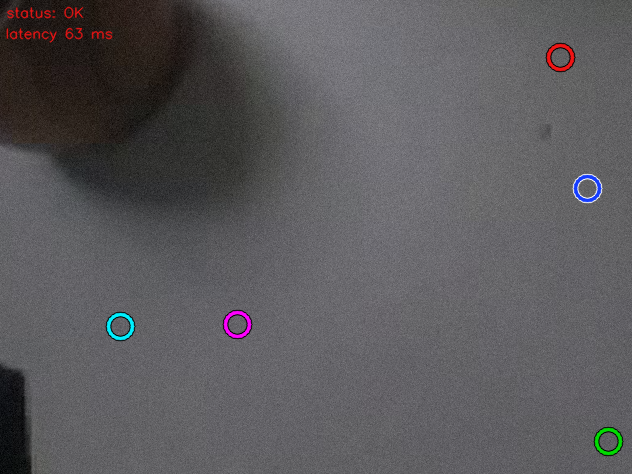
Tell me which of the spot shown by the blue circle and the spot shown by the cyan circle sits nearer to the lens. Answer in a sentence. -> When the spot shown by the blue circle and the spot shown by the cyan circle are compared by distance to the camera, the closer is the spot shown by the blue circle.
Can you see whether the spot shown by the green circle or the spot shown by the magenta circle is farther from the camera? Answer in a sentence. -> As for the spot shown by the green circle and the spot shown by the magenta circle, the farther away is the spot shown by the magenta circle.
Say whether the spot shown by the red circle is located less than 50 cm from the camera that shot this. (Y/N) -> Y
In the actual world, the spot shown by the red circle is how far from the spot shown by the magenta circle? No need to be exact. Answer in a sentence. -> Taking depth into account, the spot shown by the red circle and the spot shown by the magenta circle are 12 cm apart.
